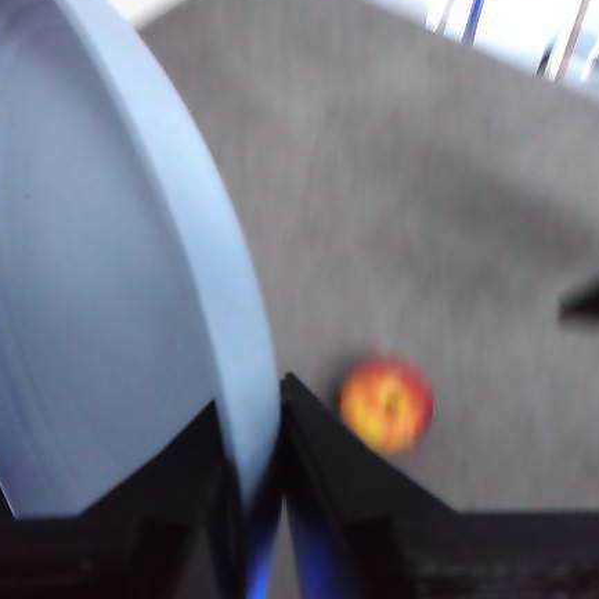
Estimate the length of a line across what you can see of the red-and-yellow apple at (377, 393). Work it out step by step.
Physical size ≈ 8.2 cm
Edges: (351, 368), (422, 435)
Apparent size = sqrt((422 - 351)^2 + (435 - 368)^2) = 98 px
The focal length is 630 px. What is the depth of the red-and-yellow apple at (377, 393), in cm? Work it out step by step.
Depth = focal length * physical size / apparent size = 630 * 8.2 / 98 = 52.7 cm
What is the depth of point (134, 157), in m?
0.156
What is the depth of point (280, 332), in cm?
60.7
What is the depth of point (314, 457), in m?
0.095
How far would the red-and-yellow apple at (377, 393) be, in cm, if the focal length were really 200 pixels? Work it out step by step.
Depth = focal length * physical size / apparent size = 200 * 8.2 / 98 = 16.7 cm
